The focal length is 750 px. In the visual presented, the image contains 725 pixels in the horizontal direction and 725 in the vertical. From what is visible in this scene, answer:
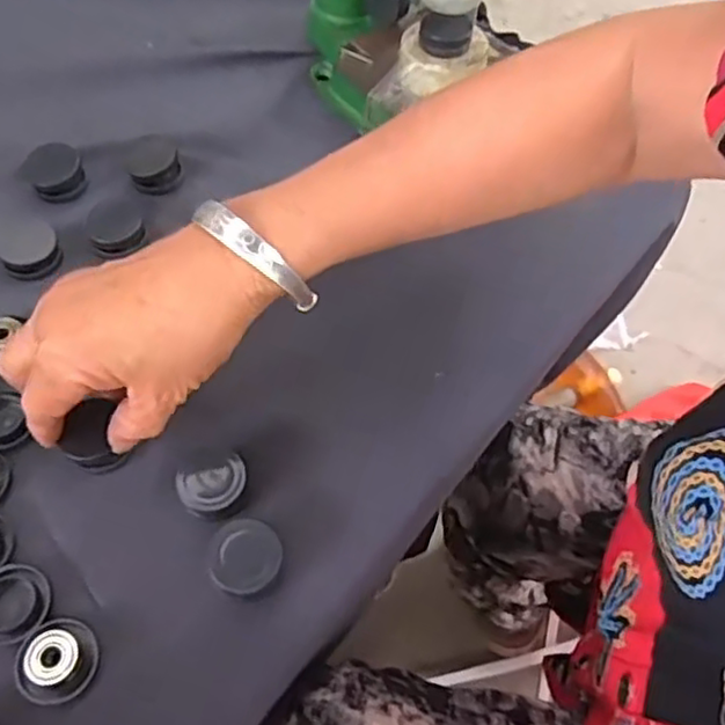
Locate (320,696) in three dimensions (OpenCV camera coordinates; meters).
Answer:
(-0.020, 0.158, 0.353)

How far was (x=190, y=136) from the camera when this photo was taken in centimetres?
49.6

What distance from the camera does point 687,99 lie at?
303 millimetres

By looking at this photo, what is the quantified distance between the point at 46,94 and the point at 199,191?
141mm

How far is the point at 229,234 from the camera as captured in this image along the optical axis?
0.305 metres

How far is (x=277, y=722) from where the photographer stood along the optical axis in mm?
357

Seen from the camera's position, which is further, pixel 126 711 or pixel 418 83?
pixel 418 83

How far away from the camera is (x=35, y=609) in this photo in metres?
0.333

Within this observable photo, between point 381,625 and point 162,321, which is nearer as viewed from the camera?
point 162,321

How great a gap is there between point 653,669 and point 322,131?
1.244 feet

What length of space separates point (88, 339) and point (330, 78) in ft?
1.016

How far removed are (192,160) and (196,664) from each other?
0.311 meters

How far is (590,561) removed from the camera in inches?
19.35

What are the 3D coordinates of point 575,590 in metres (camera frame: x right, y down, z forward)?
(0.151, 0.162, 0.530)

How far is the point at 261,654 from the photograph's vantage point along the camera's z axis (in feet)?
1.117

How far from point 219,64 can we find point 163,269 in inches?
11.46

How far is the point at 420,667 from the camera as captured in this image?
773mm

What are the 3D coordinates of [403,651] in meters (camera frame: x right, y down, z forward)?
(0.042, 0.297, 0.766)

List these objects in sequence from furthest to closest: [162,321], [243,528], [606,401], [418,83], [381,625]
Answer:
[606,401], [381,625], [418,83], [243,528], [162,321]

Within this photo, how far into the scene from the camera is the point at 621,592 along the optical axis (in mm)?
396

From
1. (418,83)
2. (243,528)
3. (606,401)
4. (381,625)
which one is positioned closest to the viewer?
(243,528)

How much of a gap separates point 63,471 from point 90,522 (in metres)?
0.031

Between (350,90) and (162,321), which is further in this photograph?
(350,90)
